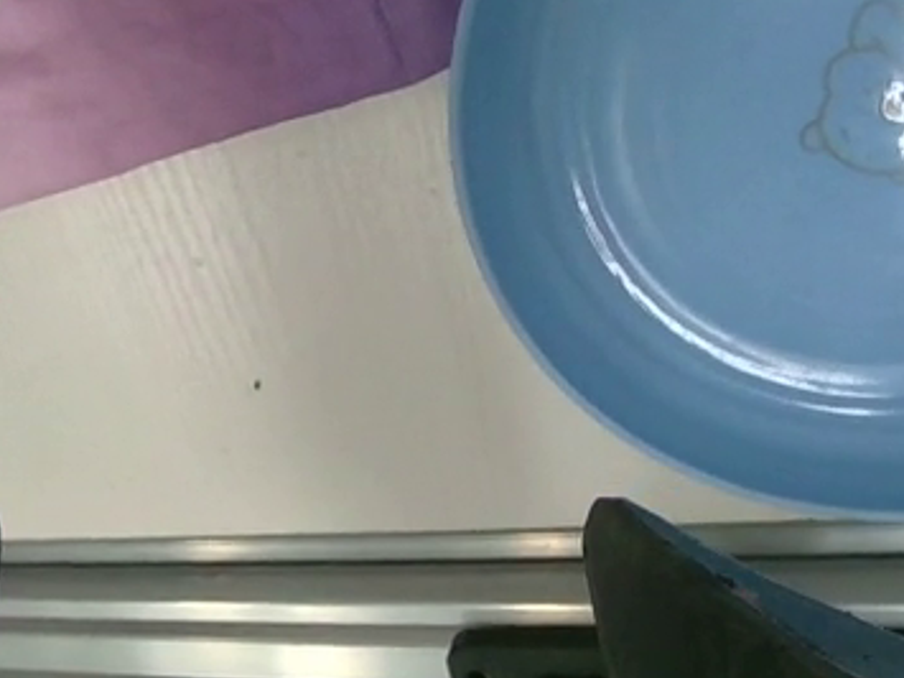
Is the closest approach of the TCP's axis to the plate @ (790, 95) within 4.8 centimetres? True or false? false
How far must the end effector move forward until its tips are level with the plate @ (790, 95)? 11.4 centimetres
